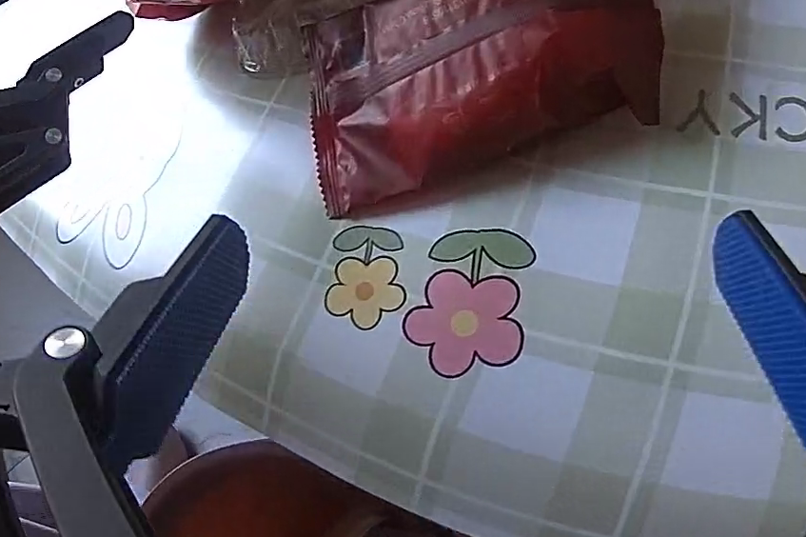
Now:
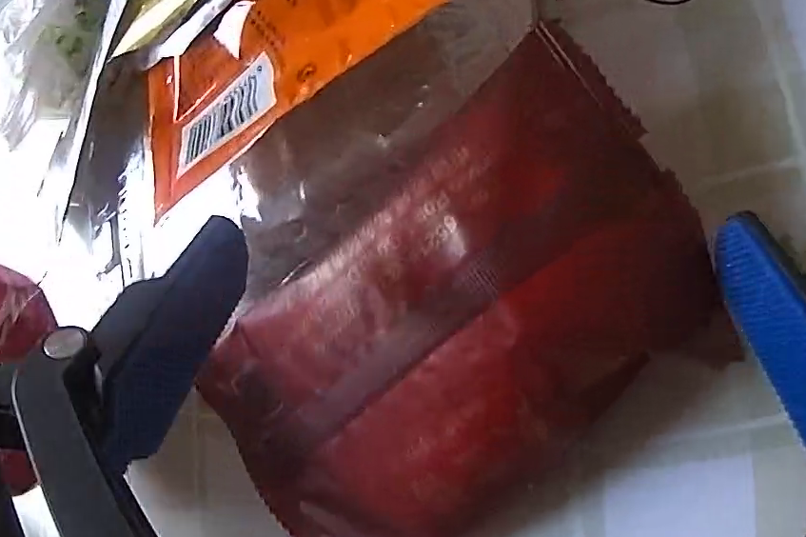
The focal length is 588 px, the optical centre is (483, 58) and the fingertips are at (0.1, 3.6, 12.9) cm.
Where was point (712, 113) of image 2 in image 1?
[685, 22]
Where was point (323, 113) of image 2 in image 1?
out of view
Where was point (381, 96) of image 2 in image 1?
out of view
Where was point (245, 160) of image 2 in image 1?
out of view
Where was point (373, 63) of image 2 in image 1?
out of view
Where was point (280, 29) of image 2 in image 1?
out of view
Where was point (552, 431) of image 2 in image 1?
[541, 106]
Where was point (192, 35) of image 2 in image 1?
out of view
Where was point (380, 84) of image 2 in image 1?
out of view
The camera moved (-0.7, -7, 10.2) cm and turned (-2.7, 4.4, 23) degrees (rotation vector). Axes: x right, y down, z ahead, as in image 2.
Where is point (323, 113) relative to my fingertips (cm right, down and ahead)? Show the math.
Match in image 1: out of view, so can't triangulate
Estimated depth ~ 14.0 cm
Right of the camera = (x - centre x) * depth / focal length = (323 - 483) * 14.0 / 588 = -3.8 cm
Down from the camera = (y - centre y) * depth / focal length = (113 - 58) * 14.0 / 588 = 1.3 cm
Offset = (right, down, depth) - fingertips = (-3.8, 1.3, 14.0) - (0.1, 3.6, 12.9) = (-3.9, -2.3, 1.1) cm
Is that point where the fingertips would close? no
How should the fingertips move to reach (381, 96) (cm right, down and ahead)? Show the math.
Match in image 1: out of view, so can't triangulate
Estimated depth ~ 13.7 cm
Right of the camera = (x - centre x) * depth / focal length = (381 - 483) * 13.7 / 588 = -2.4 cm
Down from the camera = (y - centre y) * depth / focal length = (96 - 58) * 13.7 / 588 = 0.9 cm
Offset = (right, down, depth) - fingertips = (-2.4, 0.9, 13.7) - (0.1, 3.6, 12.9) = (-2.5, -2.7, 0.8) cm
Is that point where the fingertips would close? no
